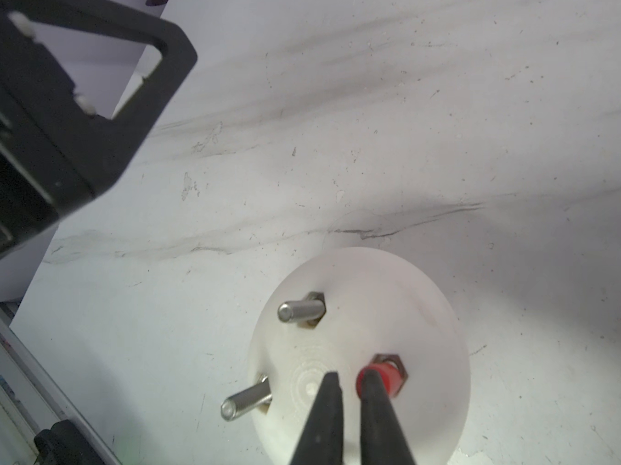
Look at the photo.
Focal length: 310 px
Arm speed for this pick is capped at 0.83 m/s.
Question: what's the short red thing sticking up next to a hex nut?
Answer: a red sleeve or cap on a post

Question: Which of the two, point (424, 30) or point (619, 73), is further from the camera?
Answer: point (424, 30)

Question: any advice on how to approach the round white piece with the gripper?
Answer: go in slowly, avoid hitting the upright posts

Question: If I drew a straight line from the white dome @ (387, 304) to point (424, 30), how long would it be in millimeters? Just the number.
Answer: 244

Question: Compute the norm of the vector from point (17, 381) to point (54, 290). Give it in millimeters. Just the number.
Answer: 100

Question: Estimate how far from the lens the white dome @ (387, 304) is. Give it in millimeters. Just the number.
Answer: 134

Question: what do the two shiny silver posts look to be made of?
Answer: metal, probably steel

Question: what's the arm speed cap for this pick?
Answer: 0.83 m/s

